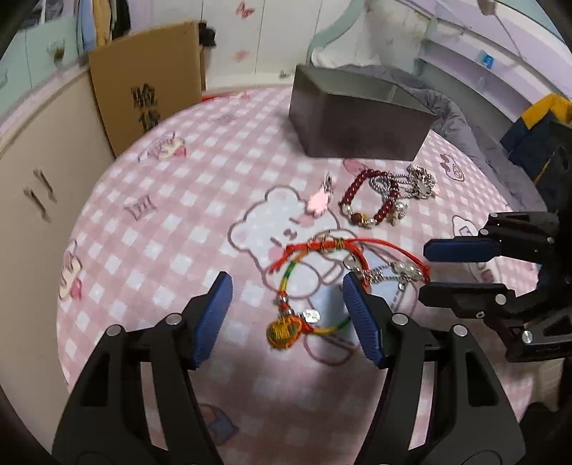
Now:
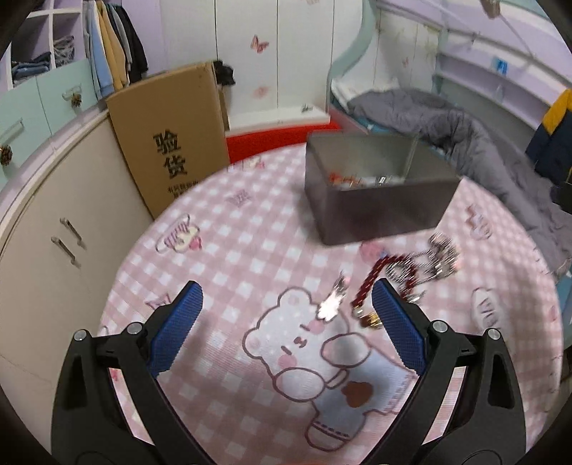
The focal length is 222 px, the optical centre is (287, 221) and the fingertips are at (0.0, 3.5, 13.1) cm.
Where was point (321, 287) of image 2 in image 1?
[308, 188]
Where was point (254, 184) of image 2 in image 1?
[240, 110]
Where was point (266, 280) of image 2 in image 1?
[252, 180]
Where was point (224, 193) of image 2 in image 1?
[210, 115]
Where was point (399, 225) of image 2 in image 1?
[378, 152]
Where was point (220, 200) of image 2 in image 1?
[206, 120]
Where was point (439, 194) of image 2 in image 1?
[416, 128]
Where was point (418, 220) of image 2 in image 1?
[396, 152]
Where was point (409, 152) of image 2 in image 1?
[391, 90]
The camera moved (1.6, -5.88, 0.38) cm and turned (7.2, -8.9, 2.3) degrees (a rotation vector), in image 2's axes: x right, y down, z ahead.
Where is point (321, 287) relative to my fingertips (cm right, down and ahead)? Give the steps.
In image 1: (308, 188)
Lens distortion: small
Without the rotation = (308, 188) rotated by (-7.2, 8.9, -2.3) degrees = (342, 214)
Disparity in y = 214 - 287 = -73 px
Pixels from centre = 214 - 221 = -7 px
Depth = (focal length * move down - pixels from centre * move ahead) / disparity = (222 * (-5.88) - (-7) * 0.38) / (-73) = (-1305.36 - (-2.66)) / (-73) = -1302.7 / (-73) = 17.8 cm
Right of the camera ≈ 2.8 cm
Down from the camera ≈ 5.5 cm
Offset = (right, down, depth) - fingertips = (2.8, 5.5, 17.8) - (0.0, 3.5, 13.1) = (2.8, 2.0, 4.7) cm
Between the fingers? no
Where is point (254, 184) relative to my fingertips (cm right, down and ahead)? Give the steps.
In image 1: (240, 110)
Lens distortion: too large to triangulate
Depth by eye ≈ 26.4 cm
Right of the camera = (x - centre x) * depth / focal length = (254 - 287) * 26.4 / 222 = -3.9 cm
Down from the camera = (y - centre y) * depth / focal length = (184 - 221) * 26.4 / 222 = -4.4 cm
Offset = (right, down, depth) - fingertips = (-3.9, -4.4, 26.4) - (0.0, 3.5, 13.1) = (-3.9, -7.9, 13.3) cm
Between the fingers? no
